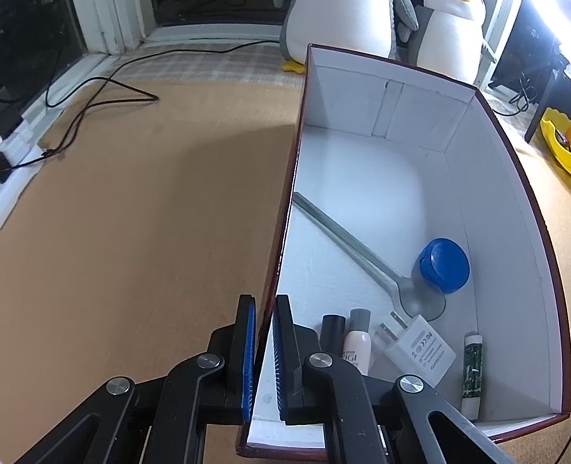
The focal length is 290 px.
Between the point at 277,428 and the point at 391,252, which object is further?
the point at 391,252

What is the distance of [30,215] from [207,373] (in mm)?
315

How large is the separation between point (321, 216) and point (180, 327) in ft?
0.485

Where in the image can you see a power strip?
(13,181)

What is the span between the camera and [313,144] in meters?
0.304

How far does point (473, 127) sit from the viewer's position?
0.248 m

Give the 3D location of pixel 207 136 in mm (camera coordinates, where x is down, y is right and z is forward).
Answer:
(-107, -86, 306)

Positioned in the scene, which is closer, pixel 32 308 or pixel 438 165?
pixel 32 308

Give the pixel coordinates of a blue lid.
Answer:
[444,265]

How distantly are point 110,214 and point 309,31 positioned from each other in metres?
0.348

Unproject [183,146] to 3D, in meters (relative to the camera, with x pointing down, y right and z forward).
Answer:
(-0.094, -0.110, 0.296)

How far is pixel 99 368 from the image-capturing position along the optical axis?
17.3cm

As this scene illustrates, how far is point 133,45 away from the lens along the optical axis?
1.457 ft

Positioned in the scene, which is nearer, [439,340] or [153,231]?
[439,340]

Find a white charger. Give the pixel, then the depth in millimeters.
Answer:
[420, 346], 178 millimeters

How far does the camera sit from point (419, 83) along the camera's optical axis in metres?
0.250

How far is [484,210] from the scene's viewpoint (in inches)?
8.99

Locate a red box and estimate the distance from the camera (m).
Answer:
(384, 178), 0.287 m

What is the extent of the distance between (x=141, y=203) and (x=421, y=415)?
27.1 centimetres

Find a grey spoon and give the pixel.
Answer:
(355, 247)

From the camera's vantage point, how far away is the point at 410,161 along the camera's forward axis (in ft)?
1.004

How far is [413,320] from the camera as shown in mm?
194
